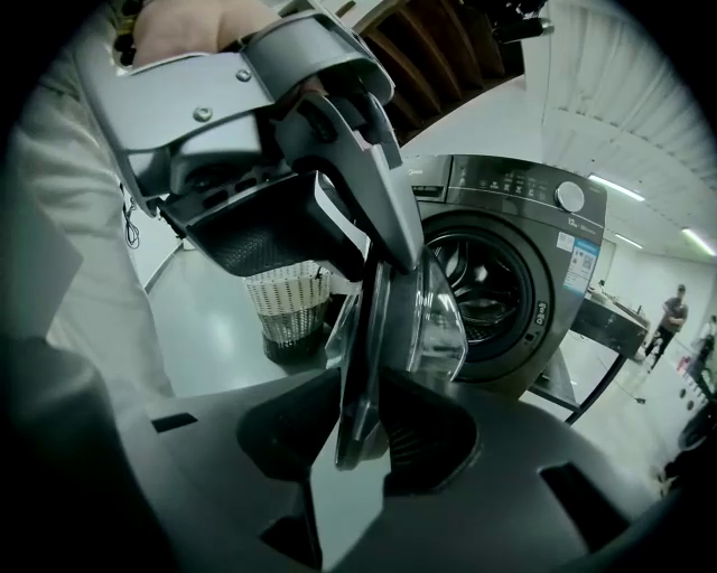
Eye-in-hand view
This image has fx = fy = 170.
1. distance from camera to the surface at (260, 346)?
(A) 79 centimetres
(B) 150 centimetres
A
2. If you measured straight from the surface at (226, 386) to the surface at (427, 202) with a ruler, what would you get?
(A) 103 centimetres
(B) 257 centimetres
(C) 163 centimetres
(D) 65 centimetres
A
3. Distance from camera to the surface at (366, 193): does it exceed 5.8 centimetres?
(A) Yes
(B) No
A
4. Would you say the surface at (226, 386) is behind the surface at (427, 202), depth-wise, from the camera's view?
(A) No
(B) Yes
B
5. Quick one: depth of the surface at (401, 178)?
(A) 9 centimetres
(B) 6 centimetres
A
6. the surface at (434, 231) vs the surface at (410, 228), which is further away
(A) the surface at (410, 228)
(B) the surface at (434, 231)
B
